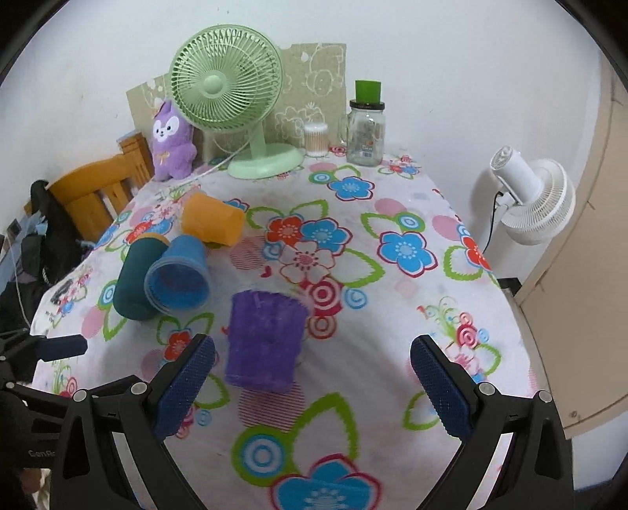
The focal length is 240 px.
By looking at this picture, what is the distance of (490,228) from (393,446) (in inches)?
27.05

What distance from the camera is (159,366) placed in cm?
20.4

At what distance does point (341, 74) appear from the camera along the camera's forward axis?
43.6cm

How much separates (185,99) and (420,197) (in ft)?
1.53

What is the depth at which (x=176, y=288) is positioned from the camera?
25.9 centimetres

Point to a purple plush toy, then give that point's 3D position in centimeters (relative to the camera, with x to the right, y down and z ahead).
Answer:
(171,137), at (-33.8, -31.3, 44.6)

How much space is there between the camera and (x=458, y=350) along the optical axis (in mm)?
201

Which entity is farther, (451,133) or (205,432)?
(451,133)

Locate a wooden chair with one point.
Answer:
(94,196)

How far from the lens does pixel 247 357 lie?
158mm

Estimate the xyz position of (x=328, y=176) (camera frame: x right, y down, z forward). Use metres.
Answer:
(0.032, -0.181, 0.451)

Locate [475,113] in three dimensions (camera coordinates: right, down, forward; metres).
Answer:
(0.467, -0.442, 0.464)

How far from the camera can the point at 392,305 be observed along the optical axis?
0.803 feet

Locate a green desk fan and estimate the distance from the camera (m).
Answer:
[236,102], 0.315 m

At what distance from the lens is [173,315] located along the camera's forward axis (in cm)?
24.9

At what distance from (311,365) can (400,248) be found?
0.19m

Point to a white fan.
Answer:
(530, 192)

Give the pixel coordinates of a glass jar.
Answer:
(365, 130)

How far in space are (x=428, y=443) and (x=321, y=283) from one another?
20.1 centimetres

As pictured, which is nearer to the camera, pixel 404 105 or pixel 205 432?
pixel 205 432

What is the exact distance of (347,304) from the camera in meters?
0.25

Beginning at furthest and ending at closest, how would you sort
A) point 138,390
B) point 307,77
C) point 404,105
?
point 404,105, point 307,77, point 138,390
